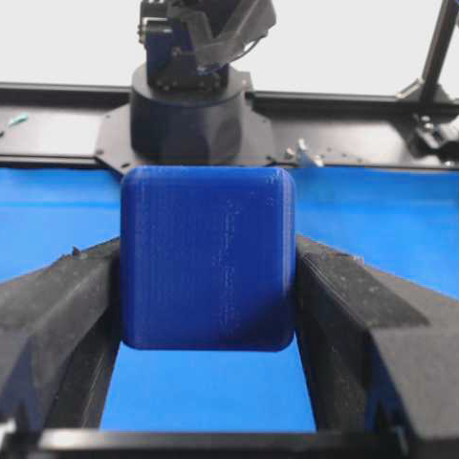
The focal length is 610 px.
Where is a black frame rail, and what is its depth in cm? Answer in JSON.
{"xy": [0, 92], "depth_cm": 78.0}
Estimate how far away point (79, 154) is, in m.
0.668
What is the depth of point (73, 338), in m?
0.110
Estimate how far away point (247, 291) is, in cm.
13.5
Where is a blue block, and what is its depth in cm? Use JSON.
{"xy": [206, 258], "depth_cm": 13.5}
